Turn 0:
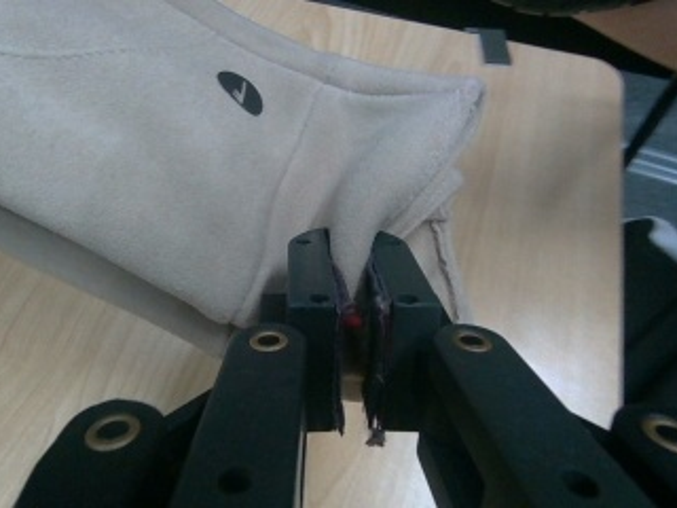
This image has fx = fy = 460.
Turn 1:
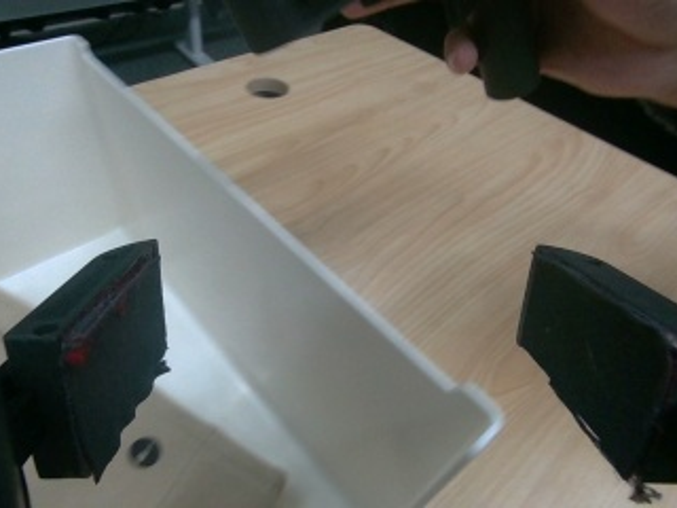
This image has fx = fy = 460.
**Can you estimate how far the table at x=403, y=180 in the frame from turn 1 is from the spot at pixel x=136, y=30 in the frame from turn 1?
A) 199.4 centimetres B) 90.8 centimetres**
A)

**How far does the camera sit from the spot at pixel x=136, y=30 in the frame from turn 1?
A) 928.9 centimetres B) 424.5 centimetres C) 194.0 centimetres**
C)

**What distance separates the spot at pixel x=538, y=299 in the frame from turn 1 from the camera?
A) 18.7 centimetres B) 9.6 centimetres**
B)

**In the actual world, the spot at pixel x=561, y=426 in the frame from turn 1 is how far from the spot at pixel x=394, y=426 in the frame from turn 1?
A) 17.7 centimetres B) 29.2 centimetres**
A)

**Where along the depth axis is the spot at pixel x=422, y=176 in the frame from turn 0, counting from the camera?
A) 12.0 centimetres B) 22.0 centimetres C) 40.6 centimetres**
A)

